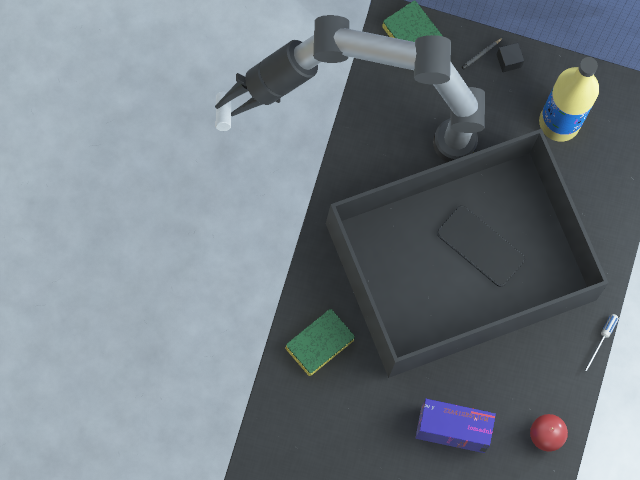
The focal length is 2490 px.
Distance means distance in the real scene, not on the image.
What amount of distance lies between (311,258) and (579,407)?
0.539m

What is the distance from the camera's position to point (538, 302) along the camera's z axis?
441.2 cm

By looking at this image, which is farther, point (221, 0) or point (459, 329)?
point (221, 0)

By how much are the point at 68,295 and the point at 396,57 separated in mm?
1293

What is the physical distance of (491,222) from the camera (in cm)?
444.6

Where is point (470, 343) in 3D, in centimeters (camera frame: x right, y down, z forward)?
(26.3, 18.1, 434.7)

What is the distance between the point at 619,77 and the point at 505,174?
287 millimetres

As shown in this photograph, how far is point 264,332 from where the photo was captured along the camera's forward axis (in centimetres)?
513.6

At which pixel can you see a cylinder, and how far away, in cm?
(223,114), 433.8 cm

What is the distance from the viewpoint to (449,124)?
4.375 m

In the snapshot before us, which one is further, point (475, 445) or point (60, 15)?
point (60, 15)

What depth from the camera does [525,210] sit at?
14.621 feet

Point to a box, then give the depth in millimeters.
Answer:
(455, 426), 4272 millimeters

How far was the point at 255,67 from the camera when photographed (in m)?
4.269

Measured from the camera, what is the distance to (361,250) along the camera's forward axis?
4414 mm

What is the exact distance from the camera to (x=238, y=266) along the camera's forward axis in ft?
16.964

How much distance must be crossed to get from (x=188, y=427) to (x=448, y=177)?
95.2 centimetres

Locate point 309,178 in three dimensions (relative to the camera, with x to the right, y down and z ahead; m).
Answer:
(-0.022, -0.129, 5.234)
